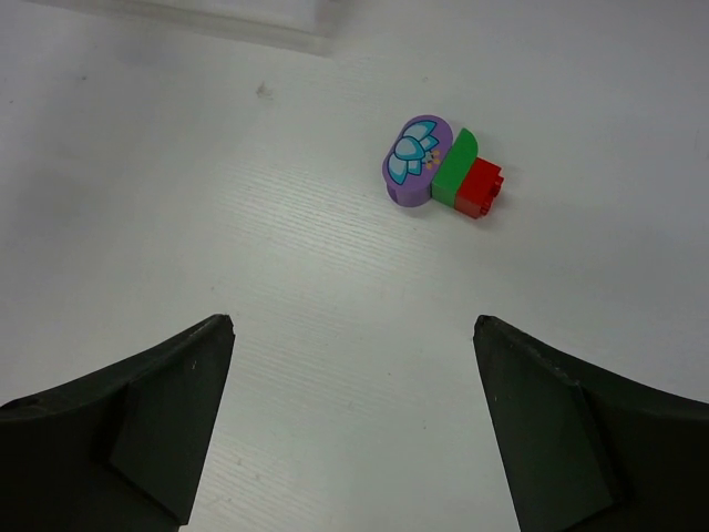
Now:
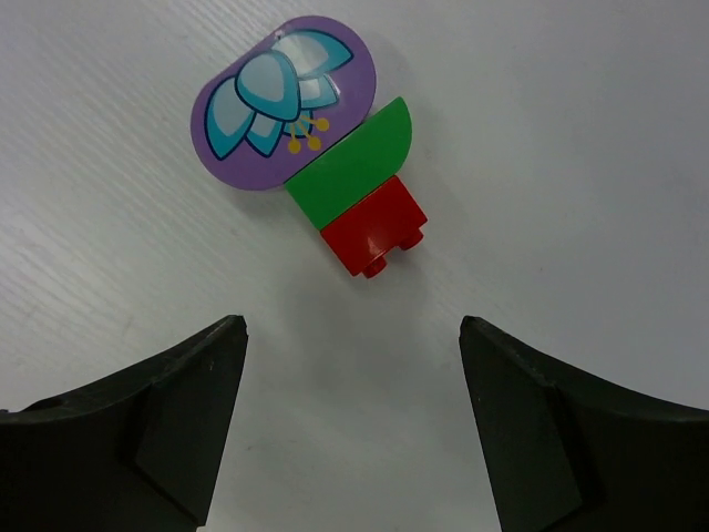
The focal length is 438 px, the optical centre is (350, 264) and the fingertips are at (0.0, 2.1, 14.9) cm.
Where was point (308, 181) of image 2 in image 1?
[441, 175]
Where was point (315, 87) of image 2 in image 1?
[427, 141]
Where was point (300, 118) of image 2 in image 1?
[426, 154]
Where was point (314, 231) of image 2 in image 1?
[451, 212]
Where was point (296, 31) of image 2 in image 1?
[410, 125]
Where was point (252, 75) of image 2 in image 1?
[400, 149]
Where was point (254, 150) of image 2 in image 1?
[413, 175]
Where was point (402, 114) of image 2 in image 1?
[468, 135]
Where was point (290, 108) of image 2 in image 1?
[420, 153]
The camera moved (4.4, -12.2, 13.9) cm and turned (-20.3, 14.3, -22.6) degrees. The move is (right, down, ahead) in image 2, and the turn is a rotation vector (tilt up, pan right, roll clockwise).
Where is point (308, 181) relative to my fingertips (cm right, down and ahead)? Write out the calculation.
Same point in image 1: (441, 175)
Lens distortion: small
Corrected for the turn = (441, 175) rotated by (20.3, -14.3, 22.6) degrees = (399, 29)
Disparity in y = 29 - 181 = -152 px
Pixels from centre = 29 - 264 = -235 px
Depth = (focal length · move down - pixels from centre · move ahead) / disparity = (438 · (-12.2) - (-235) · 13.9) / (-152) = (-5343.6 - (-3266.5)) / (-152) = -2077.1 / (-152) = 13.7 cm
Right of the camera = (x - centre x) · depth / focal length = (308 - 350) · 13.7 / 438 = -1.3 cm
Down from the camera = (y - centre y) · depth / focal length = (181 - 264) · 13.7 / 438 = -2.6 cm
Offset = (right, down, depth) - fingertips = (-1.3, -2.6, 13.7) - (0.0, 2.1, 14.9) = (-1.3, -4.7, -1.2) cm
If I closed now, would that point be between the fingertips? no
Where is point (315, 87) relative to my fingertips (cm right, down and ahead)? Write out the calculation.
Same point in image 1: (427, 141)
Lens distortion: small
Corrected for the turn = (427, 141) rotated by (20.3, -14.3, 22.6) degrees = (403, -18)
Disparity in y = -18 - 87 = -105 px
Pixels from centre = -18 - 264 = -282 px
Depth = (focal length · move down - pixels from centre · move ahead) / disparity = (438 · (-12.2) - (-282) · 13.9) / (-105) = (-5343.6 - (-3919.8)) / (-105) = -1423.8 / (-105) = 13.6 cm
Right of the camera = (x - centre x) · depth / focal length = (315 - 350) · 13.6 / 438 = -1.1 cm
Down from the camera = (y - centre y) · depth / focal length = (87 - 264) · 13.6 / 438 = -5.5 cm
Offset = (right, down, depth) - fingertips = (-1.1, -5.5, 13.6) - (0.0, 2.1, 14.9) = (-1.1, -7.6, -1.3) cm
If I closed now, would that point be between the fingertips? no
